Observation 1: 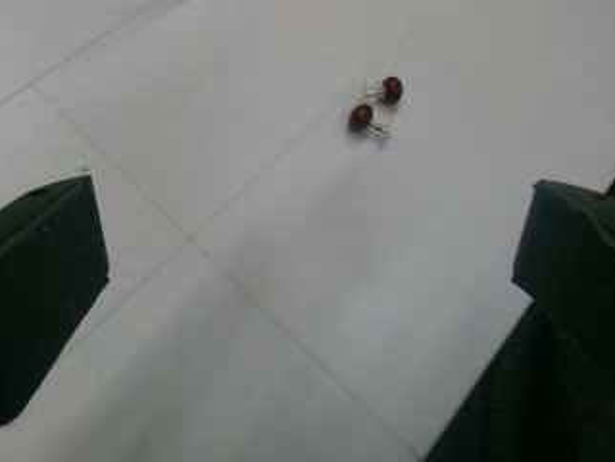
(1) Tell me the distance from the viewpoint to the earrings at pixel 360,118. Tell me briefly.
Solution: It's 16.9 centimetres away.
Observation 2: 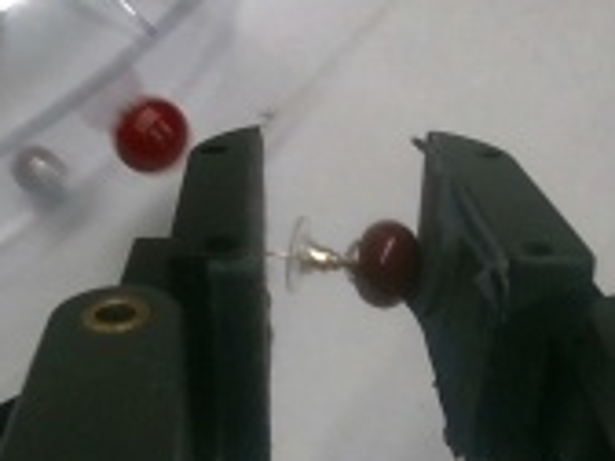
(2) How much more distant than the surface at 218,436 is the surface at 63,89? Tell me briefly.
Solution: Depth difference is 12.6 centimetres.
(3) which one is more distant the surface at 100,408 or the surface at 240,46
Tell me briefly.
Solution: The surface at 240,46 is the more distant one.
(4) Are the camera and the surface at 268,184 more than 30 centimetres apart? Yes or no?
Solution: no
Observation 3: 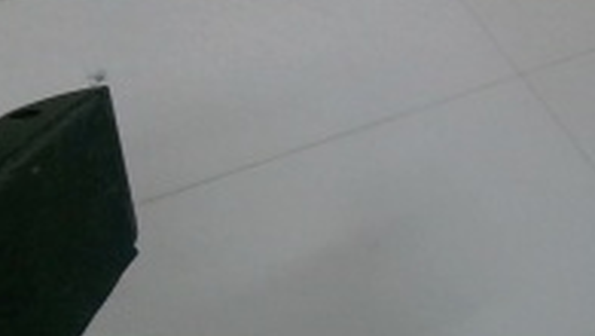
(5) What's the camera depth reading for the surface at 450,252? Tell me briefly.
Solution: Depth: 20.6 centimetres.
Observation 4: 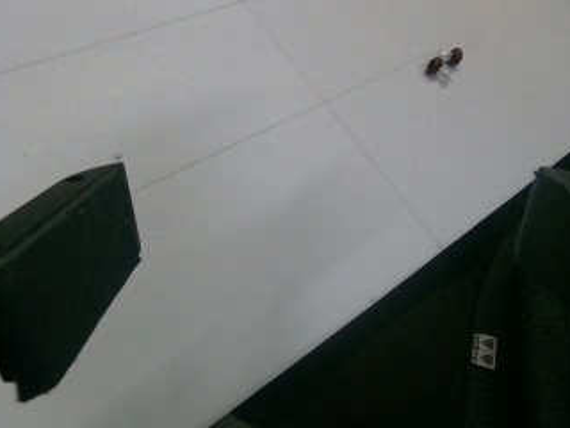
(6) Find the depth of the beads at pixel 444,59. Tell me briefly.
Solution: 25.3 centimetres, roughly.
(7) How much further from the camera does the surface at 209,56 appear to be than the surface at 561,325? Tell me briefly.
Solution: It's 4.6 centimetres deeper.
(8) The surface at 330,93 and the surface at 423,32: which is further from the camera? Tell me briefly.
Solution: Farther: the surface at 423,32
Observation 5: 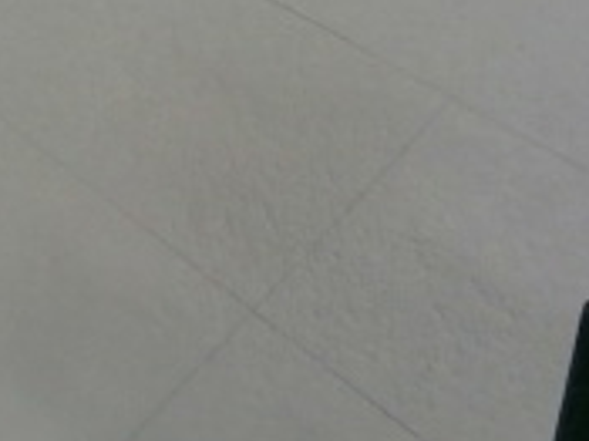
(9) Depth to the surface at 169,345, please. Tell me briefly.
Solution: 18.6 centimetres, roughly.
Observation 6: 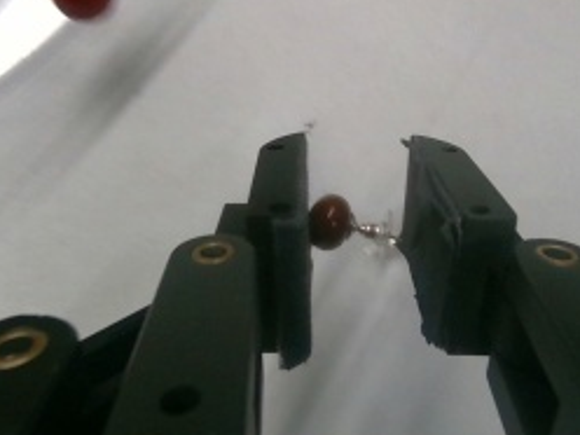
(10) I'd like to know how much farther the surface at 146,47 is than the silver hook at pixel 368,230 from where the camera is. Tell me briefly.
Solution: Around 2.3 centimetres, I think.
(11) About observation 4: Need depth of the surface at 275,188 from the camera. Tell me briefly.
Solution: It's about 19.4 centimetres away.
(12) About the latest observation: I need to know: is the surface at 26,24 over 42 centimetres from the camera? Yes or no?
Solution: no
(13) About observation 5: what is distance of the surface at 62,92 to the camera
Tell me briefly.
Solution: About 22.8 centimetres from the camera.
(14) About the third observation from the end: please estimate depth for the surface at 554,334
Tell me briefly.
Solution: The camera is 17.9 centimetres from the surface at 554,334.
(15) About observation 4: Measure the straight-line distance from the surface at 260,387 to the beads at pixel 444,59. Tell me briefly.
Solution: 23.0 centimetres
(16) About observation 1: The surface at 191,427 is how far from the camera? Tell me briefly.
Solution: About 12.4 centimetres from the camera.
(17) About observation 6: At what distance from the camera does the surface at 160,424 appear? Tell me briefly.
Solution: The surface at 160,424 sits about 5.0 centimetres away.
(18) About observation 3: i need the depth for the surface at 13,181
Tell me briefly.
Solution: Roughly 7.2 centimetres from the viewpoint.
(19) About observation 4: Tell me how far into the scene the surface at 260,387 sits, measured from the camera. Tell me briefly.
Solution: Close to 15.6 centimetres.
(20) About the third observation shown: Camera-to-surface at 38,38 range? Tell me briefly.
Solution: Roughly 23.2 centimetres.
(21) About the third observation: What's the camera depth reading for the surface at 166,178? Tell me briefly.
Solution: It's 20.7 centimetres away.
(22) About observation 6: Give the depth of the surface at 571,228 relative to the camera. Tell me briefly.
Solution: The camera is 14.8 centimetres from the surface at 571,228.
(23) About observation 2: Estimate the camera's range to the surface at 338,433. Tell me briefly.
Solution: I'd estimate 17.5 centimetres.
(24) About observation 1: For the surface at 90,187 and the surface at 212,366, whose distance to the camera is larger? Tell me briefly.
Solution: The surface at 212,366 is the more distant one.
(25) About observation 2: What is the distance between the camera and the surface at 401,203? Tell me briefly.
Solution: I'd estimate 20.7 centimetres.
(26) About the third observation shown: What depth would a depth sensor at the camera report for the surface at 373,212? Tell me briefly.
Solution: About 21.1 centimetres from the camera.
